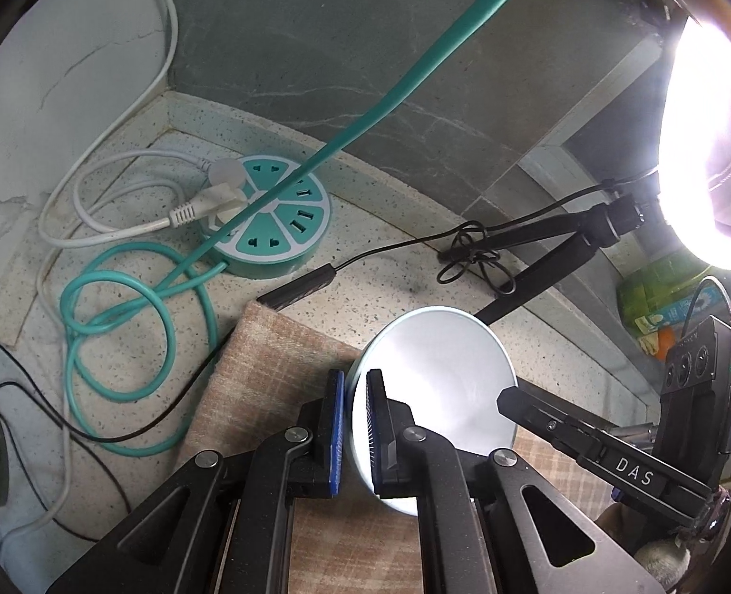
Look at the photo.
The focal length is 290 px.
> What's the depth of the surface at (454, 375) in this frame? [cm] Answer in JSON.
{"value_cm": 17.1}
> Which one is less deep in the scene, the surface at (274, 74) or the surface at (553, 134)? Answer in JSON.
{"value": "surface at (274, 74)"}
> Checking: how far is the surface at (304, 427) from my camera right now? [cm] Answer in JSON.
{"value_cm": 8.1}
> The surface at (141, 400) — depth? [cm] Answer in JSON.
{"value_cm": 16.0}
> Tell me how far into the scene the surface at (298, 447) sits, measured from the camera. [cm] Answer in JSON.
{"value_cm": 7.2}
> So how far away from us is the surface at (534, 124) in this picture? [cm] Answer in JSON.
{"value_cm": 16.8}
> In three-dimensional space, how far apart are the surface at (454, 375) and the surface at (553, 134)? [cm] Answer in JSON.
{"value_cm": 31.3}
